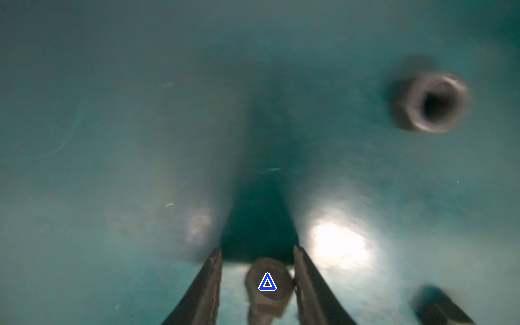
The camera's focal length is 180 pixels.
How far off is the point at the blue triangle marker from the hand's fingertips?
0.01m

